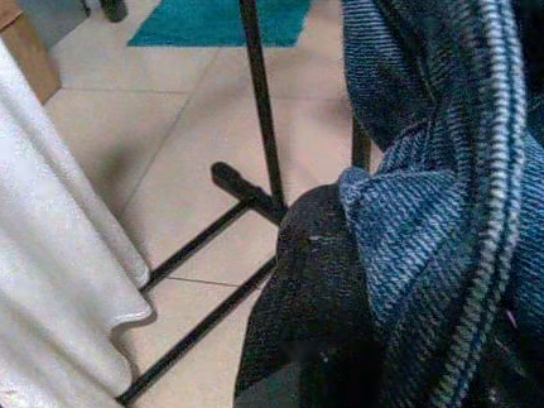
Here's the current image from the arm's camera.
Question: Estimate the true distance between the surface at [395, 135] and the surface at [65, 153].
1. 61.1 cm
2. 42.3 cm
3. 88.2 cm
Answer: 1

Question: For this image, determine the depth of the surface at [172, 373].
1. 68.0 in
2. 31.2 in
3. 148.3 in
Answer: 2

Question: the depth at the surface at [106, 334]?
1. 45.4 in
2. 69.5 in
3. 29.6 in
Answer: 3

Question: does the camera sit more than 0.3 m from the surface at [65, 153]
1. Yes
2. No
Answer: 1

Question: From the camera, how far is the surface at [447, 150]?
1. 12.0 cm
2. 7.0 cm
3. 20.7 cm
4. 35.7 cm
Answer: 2

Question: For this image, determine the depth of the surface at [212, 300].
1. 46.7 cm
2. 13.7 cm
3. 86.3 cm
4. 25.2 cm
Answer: 3

